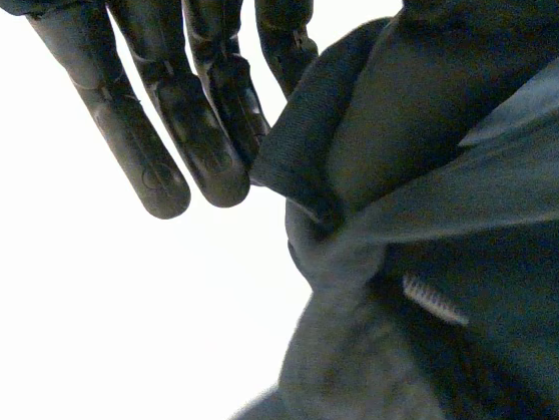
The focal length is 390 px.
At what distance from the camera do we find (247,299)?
0.44m

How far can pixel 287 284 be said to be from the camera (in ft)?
1.46

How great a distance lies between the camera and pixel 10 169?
55.0 centimetres

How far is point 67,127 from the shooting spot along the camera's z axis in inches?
22.42

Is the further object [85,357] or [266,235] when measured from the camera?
[266,235]

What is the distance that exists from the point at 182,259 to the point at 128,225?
0.11m

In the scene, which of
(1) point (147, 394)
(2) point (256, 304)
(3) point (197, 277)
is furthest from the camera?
(3) point (197, 277)

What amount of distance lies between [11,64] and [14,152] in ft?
0.40

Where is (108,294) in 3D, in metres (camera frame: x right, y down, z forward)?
(-0.218, 0.107, 0.494)

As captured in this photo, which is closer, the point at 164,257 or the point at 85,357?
the point at 85,357

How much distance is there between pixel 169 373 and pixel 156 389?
0.02 metres

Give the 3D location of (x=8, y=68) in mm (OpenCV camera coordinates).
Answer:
(-376, -196, 533)

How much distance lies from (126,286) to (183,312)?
0.10 metres

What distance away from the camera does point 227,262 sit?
524 mm

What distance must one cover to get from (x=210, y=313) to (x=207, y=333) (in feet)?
0.11

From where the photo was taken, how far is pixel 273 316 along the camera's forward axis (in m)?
0.40

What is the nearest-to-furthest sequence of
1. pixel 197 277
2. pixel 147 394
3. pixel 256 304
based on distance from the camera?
1. pixel 147 394
2. pixel 256 304
3. pixel 197 277

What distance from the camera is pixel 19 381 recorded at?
1.187ft

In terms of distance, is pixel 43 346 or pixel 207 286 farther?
pixel 207 286

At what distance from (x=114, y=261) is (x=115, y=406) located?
228 mm

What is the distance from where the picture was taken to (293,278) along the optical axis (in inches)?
17.73

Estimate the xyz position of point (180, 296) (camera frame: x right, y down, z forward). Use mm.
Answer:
(-124, 108, 490)

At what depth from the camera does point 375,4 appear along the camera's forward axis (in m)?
0.72
